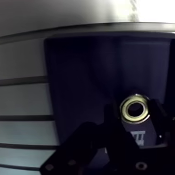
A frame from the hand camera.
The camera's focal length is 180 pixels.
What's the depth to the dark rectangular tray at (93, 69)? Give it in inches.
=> 7.0
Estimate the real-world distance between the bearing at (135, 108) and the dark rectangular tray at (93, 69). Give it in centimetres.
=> 5.8
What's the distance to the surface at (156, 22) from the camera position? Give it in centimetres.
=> 16.1
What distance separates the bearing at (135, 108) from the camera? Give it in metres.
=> 0.178
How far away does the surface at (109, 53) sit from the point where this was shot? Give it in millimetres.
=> 171
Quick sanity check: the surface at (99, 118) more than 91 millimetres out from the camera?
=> Yes.
